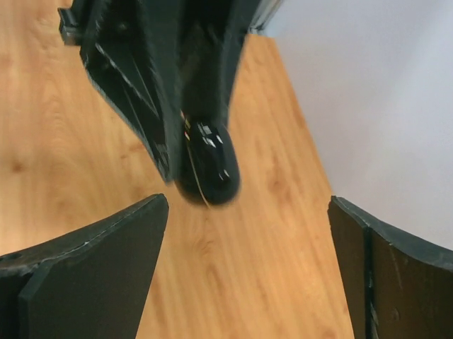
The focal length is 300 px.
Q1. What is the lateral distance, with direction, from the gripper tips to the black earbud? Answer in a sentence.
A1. The arm's lateral step to align the jaws with the black earbud is 0.021 metres to the left.

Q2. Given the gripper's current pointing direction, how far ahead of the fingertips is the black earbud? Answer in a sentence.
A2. The approach-axis offset between the TCP and the black earbud is 0.013 metres.

